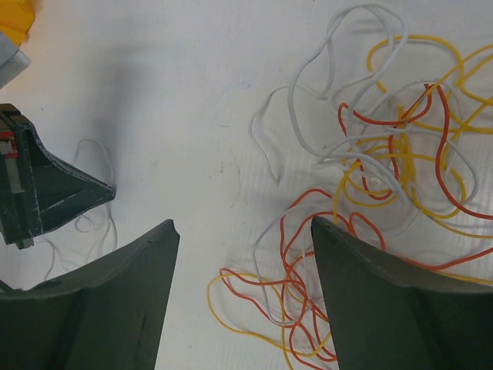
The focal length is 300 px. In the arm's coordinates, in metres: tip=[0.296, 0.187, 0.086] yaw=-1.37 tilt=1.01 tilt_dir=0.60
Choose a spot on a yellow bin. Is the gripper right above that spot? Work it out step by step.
Yellow bin: pixel (18, 21)
Going straight down, the gripper lands at: (300, 214)
Gap right in the picture ≈ -0.372 m
Gap up in the picture ≈ 0.235 m
Picture right, in the arm's axes = (cos(yaw), sin(yaw)) = (cos(-1.37), sin(-1.37)) = (0.199, -0.980)
Picture up, in the arm's axes = (-sin(yaw), cos(yaw)) = (0.980, 0.199)
Move = gap right × picture right + gap up × picture up = -0.372 × (0.199, -0.980) + 0.235 × (0.980, 0.199) = (0.156, 0.411) m
New position = tip + move = (0.296, 0.187) + (0.156, 0.411) = (0.452, 0.598) m
Length of the move = √(0.156² + 0.411²) = 0.440 m
Lined up (within 0.02 m)? 0.440 ≥ 0.02, so no
